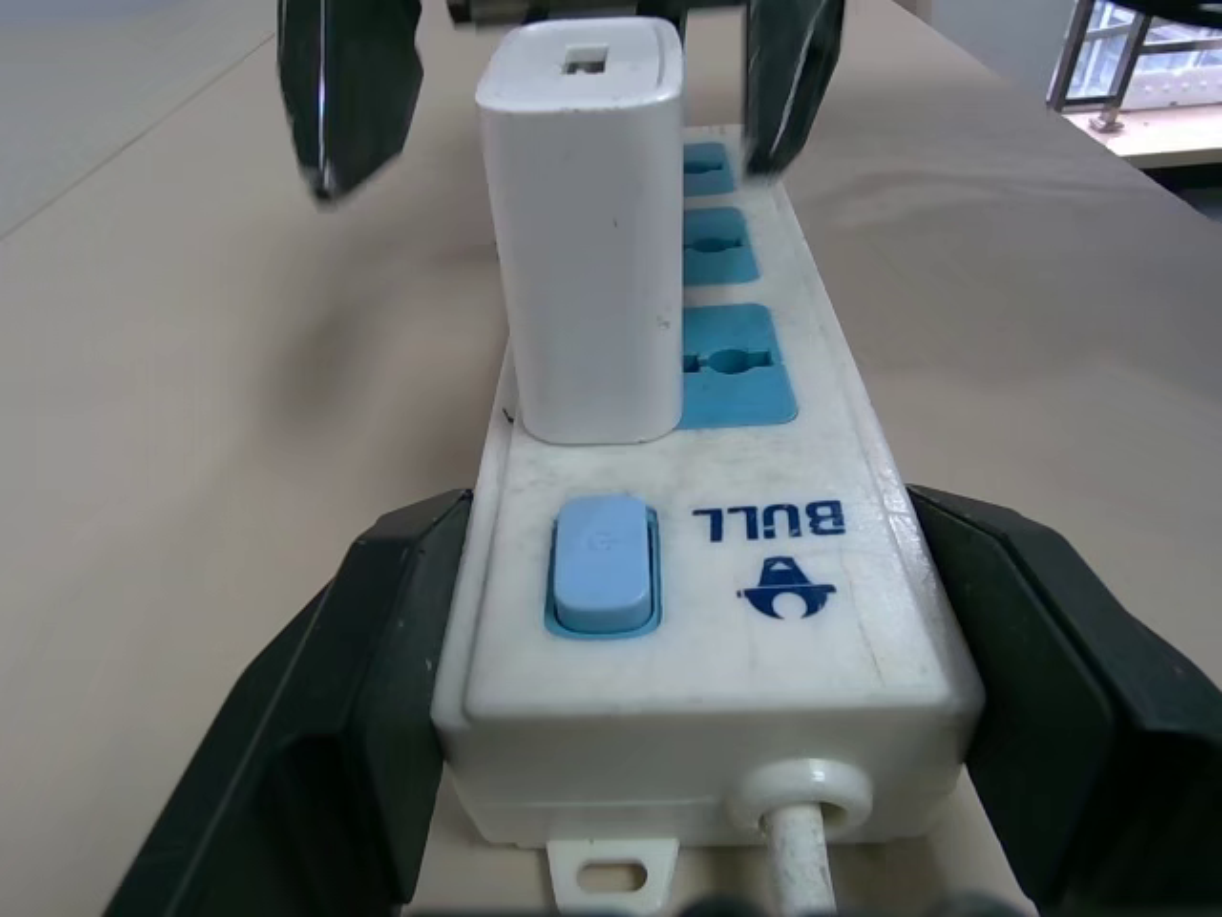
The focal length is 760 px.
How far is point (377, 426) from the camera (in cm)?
15.7
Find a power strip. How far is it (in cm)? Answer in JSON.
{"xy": [812, 556], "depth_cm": 8.8}
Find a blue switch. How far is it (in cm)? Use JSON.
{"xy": [600, 564], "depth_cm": 8.4}
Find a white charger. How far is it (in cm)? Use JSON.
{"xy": [579, 230], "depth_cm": 8.6}
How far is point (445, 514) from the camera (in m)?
0.09
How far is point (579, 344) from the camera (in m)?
0.10
